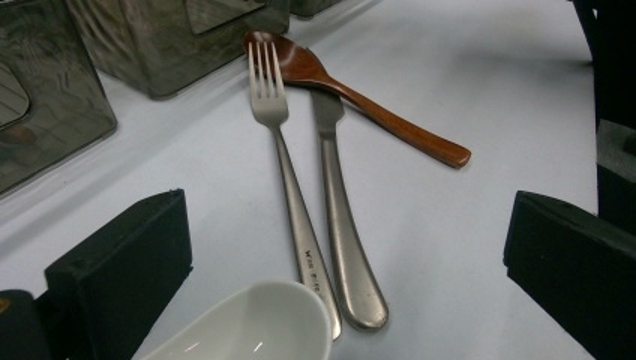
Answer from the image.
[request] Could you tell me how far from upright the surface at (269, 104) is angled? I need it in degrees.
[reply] 78
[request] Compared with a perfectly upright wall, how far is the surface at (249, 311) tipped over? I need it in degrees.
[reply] 49
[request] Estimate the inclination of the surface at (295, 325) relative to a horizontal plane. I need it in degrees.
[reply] 40
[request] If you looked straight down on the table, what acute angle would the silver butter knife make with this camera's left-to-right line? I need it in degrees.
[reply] 85
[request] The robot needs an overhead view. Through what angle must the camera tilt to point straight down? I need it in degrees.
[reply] 42
